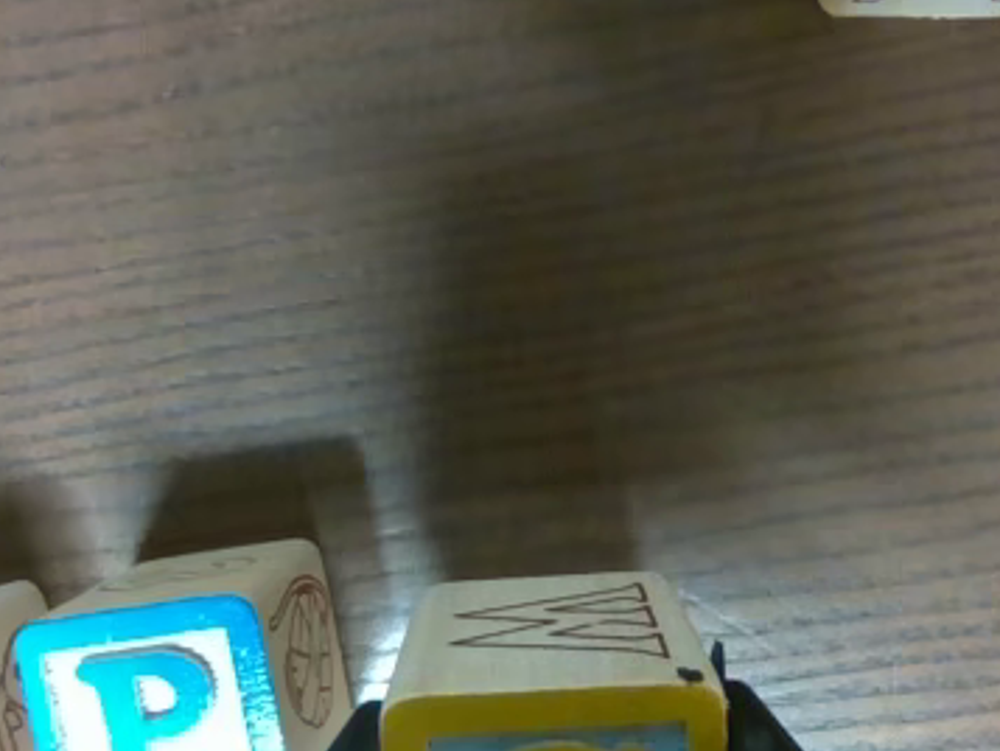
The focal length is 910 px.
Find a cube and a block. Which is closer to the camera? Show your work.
Cube: pixel (186, 665), depth ~ 10.5 cm
Block: pixel (553, 707), depth ~ 7.7 cm
Comparison: 7.7 < 10.5
Closer to the camera: block
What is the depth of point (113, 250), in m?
0.130
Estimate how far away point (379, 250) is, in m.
0.129
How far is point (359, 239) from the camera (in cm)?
12.8
